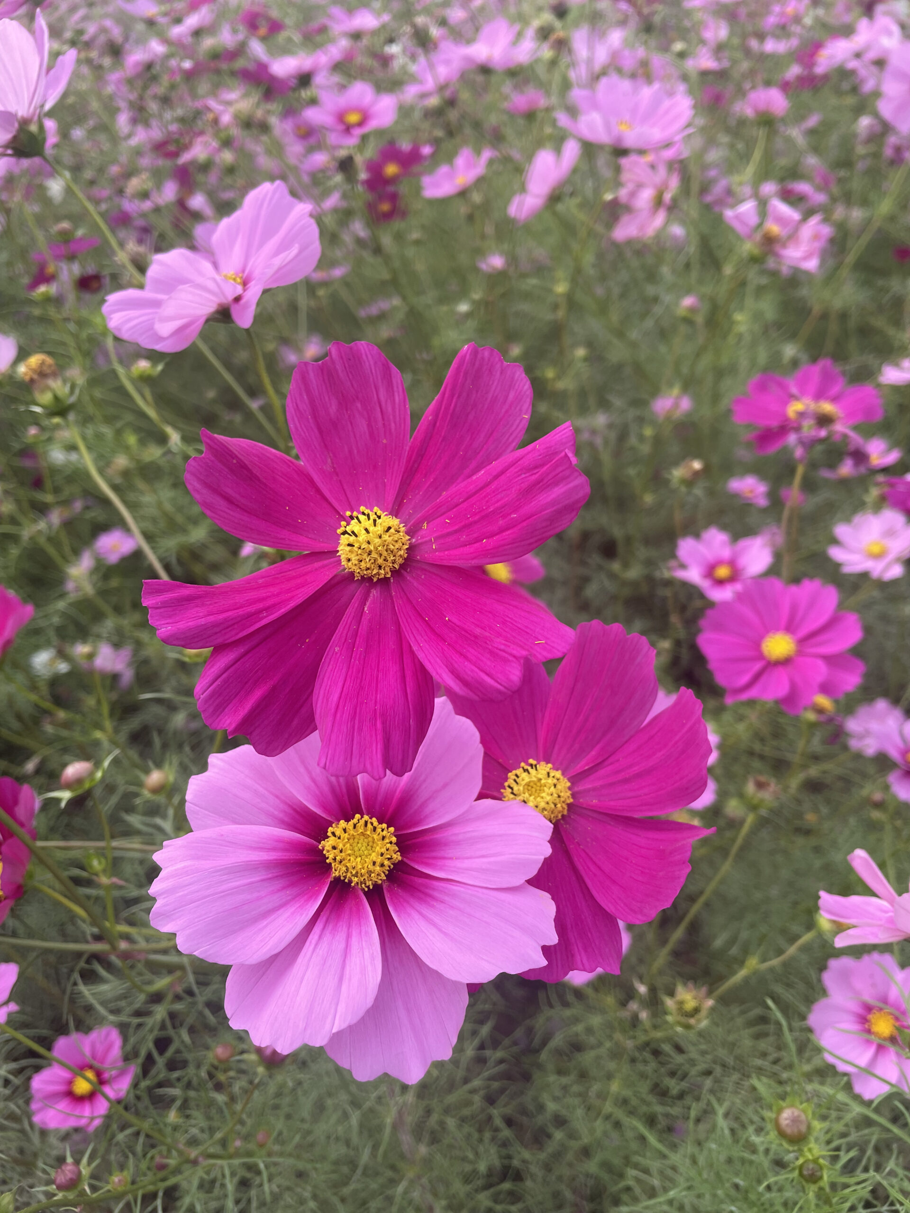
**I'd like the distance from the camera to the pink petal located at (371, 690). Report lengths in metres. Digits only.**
0.176

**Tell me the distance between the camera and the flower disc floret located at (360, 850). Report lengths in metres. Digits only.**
0.188

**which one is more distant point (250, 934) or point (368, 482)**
point (368, 482)

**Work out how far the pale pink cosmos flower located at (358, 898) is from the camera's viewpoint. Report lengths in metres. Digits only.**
0.184

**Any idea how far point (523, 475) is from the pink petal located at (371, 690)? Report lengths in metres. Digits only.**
0.053

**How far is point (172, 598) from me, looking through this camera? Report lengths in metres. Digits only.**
0.177

